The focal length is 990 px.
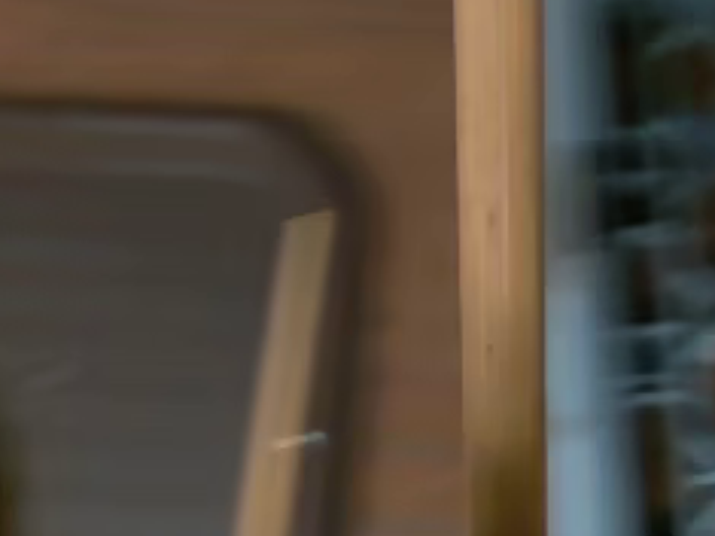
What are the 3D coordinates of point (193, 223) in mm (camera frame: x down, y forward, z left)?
(-15, 346, 54)

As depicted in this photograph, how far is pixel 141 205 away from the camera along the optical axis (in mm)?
351

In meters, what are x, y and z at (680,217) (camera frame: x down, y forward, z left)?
(-0.016, 0.311, -0.105)

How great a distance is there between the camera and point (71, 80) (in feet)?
1.206

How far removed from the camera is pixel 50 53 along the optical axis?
372 millimetres

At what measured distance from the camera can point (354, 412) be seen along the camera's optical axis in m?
0.323

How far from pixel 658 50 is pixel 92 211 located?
199 millimetres

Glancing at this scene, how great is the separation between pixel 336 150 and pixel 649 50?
11.1 centimetres

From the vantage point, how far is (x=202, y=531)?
32.2 cm

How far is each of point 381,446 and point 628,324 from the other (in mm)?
89

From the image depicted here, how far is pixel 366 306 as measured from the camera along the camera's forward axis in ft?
1.088

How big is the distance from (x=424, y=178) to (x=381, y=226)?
0.023 m

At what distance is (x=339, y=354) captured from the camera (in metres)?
0.326

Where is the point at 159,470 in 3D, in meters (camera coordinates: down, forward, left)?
(0.066, 0.329, 0.063)

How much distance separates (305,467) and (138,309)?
78mm

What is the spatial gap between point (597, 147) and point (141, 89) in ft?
0.530

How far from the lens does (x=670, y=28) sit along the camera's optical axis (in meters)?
0.320

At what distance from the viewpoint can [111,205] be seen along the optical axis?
13.88 inches
